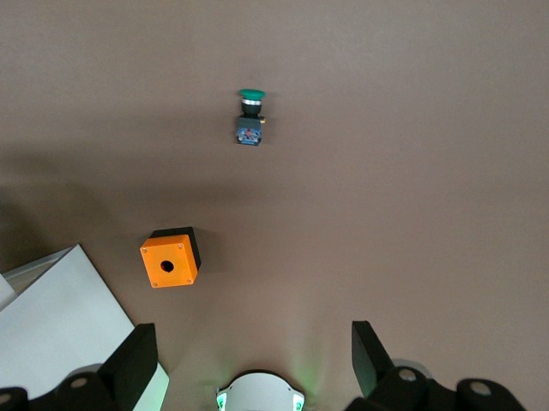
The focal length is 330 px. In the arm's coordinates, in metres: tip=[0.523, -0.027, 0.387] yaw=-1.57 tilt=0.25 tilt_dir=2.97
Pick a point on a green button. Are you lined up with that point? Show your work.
Green button: pixel (250, 116)
Going straight down, the gripper lands at: (277, 156)
Gap right in the image ≈ -0.040 m
Gap up in the image ≈ 0.065 m
Image right, in the arm's axes = (cos(yaw), sin(yaw)) = (cos(-1.57), sin(-1.57)) = (0.001, -1.000)
Image up, in the arm's axes = (-sin(yaw), cos(yaw)) = (1.000, 0.001)
Move = gap right * image right + gap up * image up = -0.040 * (0.001, -1.000) + 0.065 * (1.000, 0.001) = (0.065, 0.040) m
Target = tip + move = (0.523, -0.027) + (0.065, 0.040) = (0.588, 0.013) m
Length of the move = sqrt(0.065^2 + 0.040^2) = 0.076 m
Lined up (within 0.02 m)? 0.076 >= 0.02, so no
